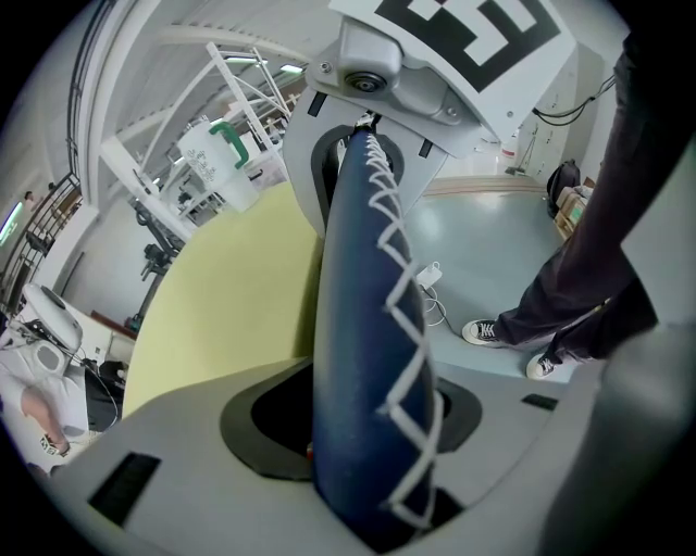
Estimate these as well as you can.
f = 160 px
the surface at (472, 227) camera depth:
96.2cm
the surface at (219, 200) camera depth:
183.0cm
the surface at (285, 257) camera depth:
18.8cm
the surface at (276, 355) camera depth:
12.3cm
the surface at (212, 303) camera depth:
19.3cm
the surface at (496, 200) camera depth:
102.1cm
